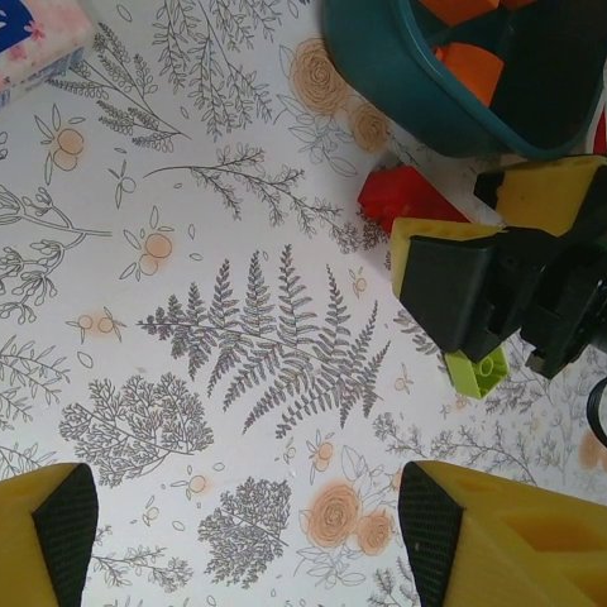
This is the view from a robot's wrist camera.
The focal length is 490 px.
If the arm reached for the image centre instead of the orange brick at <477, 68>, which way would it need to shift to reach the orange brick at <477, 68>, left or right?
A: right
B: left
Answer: A
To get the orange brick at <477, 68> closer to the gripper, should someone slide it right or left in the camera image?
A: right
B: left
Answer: B
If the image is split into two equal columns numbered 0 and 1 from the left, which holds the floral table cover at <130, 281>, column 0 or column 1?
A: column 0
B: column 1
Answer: A
